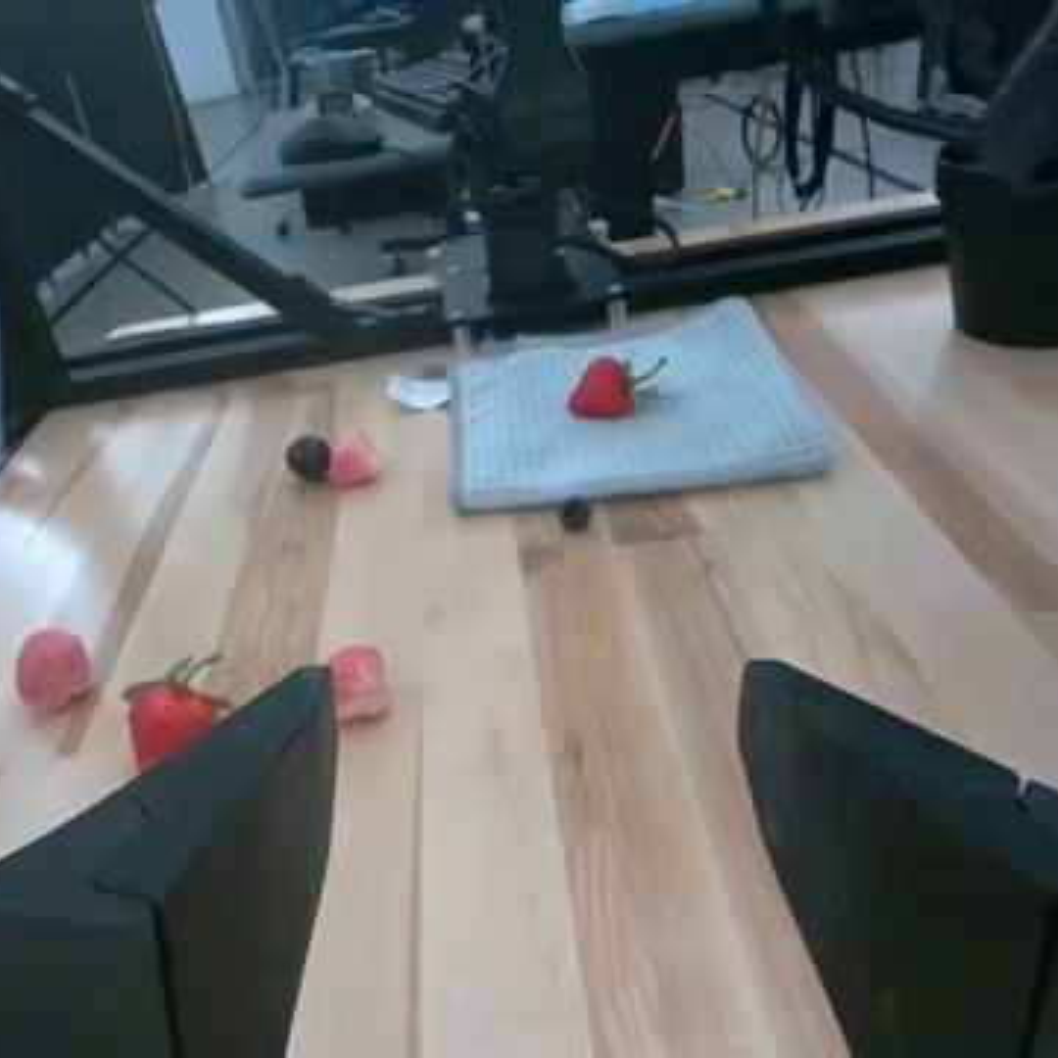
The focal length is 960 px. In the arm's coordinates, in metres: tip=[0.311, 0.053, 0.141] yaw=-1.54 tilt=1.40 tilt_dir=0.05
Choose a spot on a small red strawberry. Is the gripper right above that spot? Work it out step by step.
Small red strawberry: at (606, 383)
Where the gripper would land: below the image
Gap right in the image ~ 0.057 m
Gap up in the image ~ 0.392 m
Image right, in the arm's axes = (cos(yaw), sin(yaw)) = (cos(-1.54), sin(-1.54)) = (0.031, -1.000)
Image up, in the arm's axes = (-sin(yaw), cos(yaw)) = (1.000, 0.031)
Move = gap right * image right + gap up * image up = 0.057 * (0.031, -1.000) + 0.392 * (1.000, 0.031) = (0.394, -0.045) m
Goal = tip + move = (0.311, 0.053) + (0.394, -0.045) = (0.705, 0.008) m
Length of the move = sqrt(0.394**2 + (-0.045)**2) = 0.397 m
Lined up (within 0.02 m)? 0.397 >= 0.02, so no
